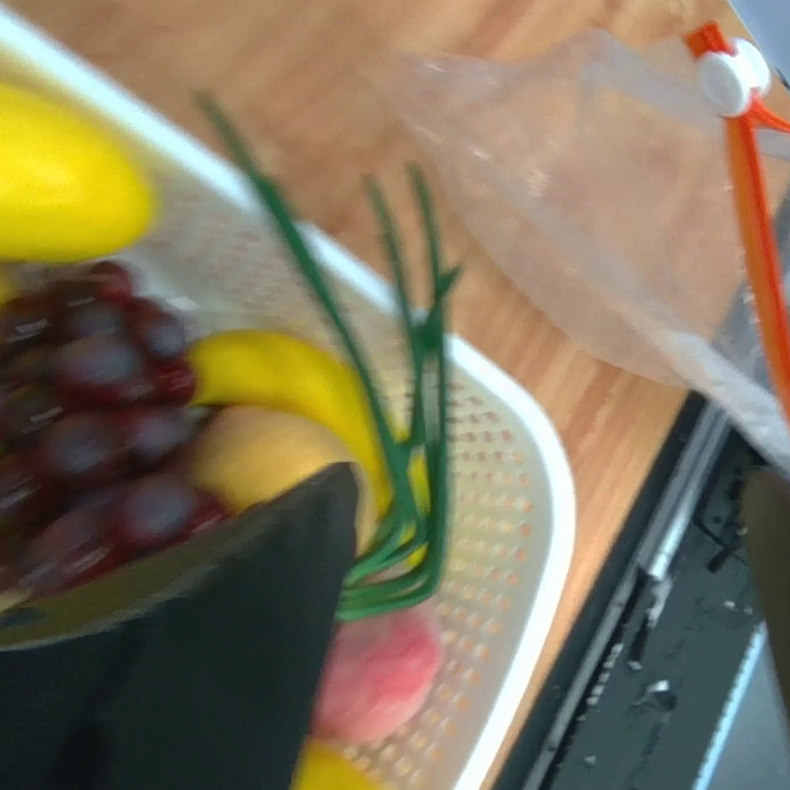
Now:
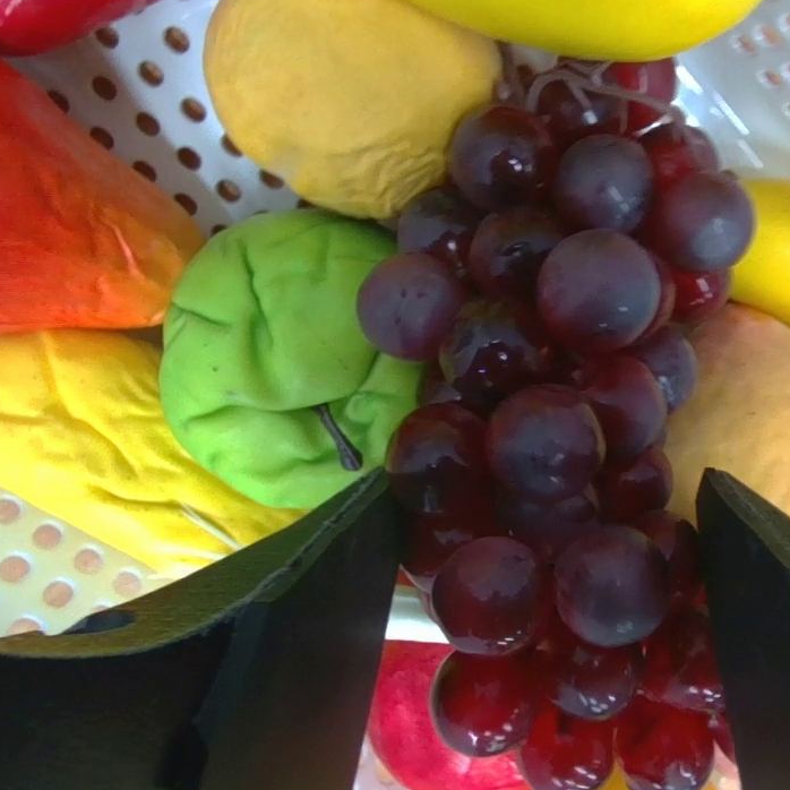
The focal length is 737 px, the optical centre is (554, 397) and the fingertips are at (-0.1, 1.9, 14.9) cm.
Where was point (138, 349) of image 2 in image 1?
out of view
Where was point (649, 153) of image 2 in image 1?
[120, 306]
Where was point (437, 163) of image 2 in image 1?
out of view
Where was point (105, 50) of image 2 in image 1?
out of view
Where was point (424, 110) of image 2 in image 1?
out of view
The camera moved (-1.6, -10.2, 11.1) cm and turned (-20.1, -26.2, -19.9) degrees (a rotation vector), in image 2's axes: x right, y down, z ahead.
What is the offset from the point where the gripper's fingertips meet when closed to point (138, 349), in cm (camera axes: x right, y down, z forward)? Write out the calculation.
In image 1: out of view, so can't triangulate
Estimated depth ≈ 17.9 cm
Right of the camera = (x − centre x) × depth ÷ focal length = (138 − 554) × 17.9 ÷ 737 = -10.1 cm
Down from the camera = (y − centre y) × depth ÷ focal length = (349 − 397) × 17.9 ÷ 737 = -1.2 cm
Offset = (right, down, depth) − fingertips = (-10.1, -1.2, 17.9) − (-0.1, 1.9, 14.9) = (-10.0, -3.1, 3.0) cm
If I closed now, would that point be between the fingertips? no
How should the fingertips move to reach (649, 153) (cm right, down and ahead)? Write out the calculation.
In image 1: (120, 306)
Lens distortion: small
Corrected for the turn = (120, 306) rotated by (20.1, 26.2, 19.9) degrees = (566, -37)
Parallax in y = -37 − 153 = -190 px
Pixels from centre = -37 − 397 = -434 px
Depth = (focal length × move down − pixels from centre × move ahead) ÷ parallax = (737 × (-10.2) − (-434) × 11.1) ÷ (-190) = (-7517.4 − (-4817.4)) ÷ (-190) = -2700 ÷ (-190) = 14.2 cm
Right of the camera = (x − centre x) × depth ÷ focal length = (649 − 554) × 14.2 ÷ 737 = 1.8 cm
Down from the camera = (y − centre y) × depth ÷ focal length = (153 − 397) × 14.2 ÷ 737 = -4.7 cm
Offset = (right, down, depth) − fingertips = (1.8, -4.7, 14.2) − (-0.1, 1.9, 14.9) = (1.9, -6.6, -0.7) cm
If I closed now, would that point be between the fingertips? no
